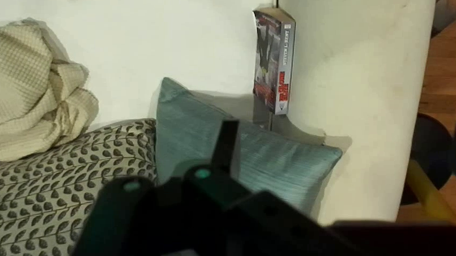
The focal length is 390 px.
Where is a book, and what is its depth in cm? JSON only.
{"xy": [274, 59], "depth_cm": 69.1}
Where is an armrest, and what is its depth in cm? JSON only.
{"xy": [357, 36], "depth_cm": 57.8}
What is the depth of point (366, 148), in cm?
62.4
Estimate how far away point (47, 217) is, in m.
0.630
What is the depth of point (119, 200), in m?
0.102
